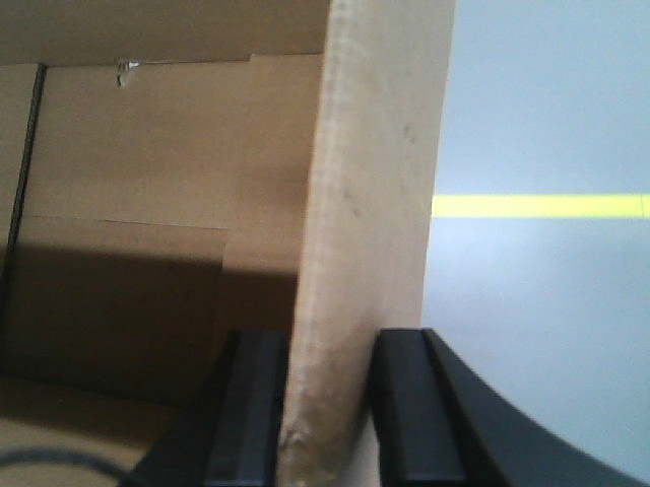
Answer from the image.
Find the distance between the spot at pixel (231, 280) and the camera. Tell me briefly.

The range from the camera to the spot at pixel (231, 280) is 34.5 cm.

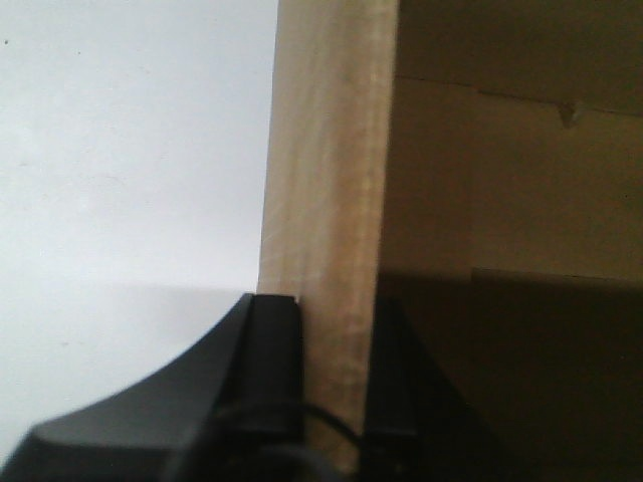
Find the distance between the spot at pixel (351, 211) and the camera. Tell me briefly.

The range from the camera to the spot at pixel (351, 211) is 8.0 cm.

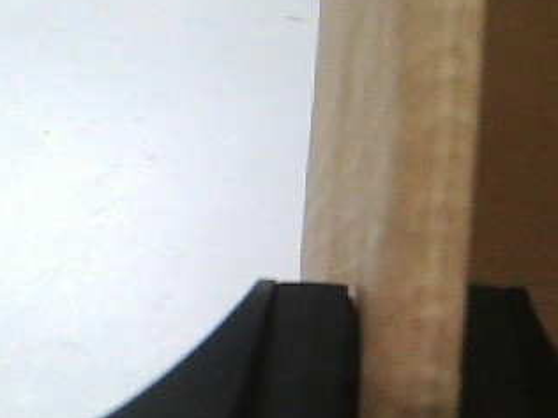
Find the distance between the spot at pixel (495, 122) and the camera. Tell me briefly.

The range from the camera to the spot at pixel (495, 122) is 34.3 cm.

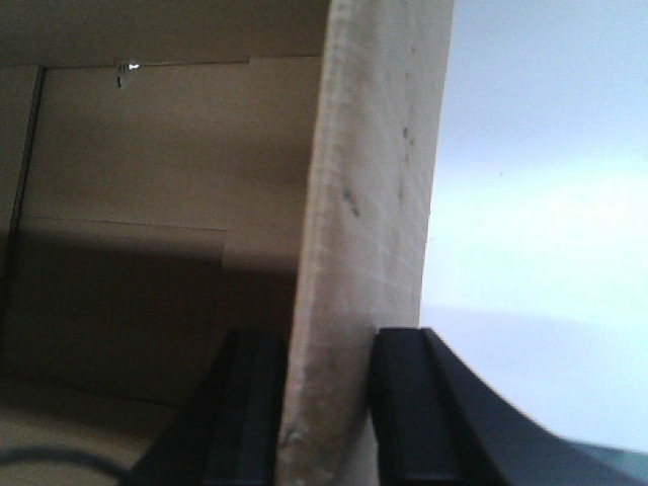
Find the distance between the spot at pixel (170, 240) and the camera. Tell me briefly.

The range from the camera to the spot at pixel (170, 240) is 37.5 cm.

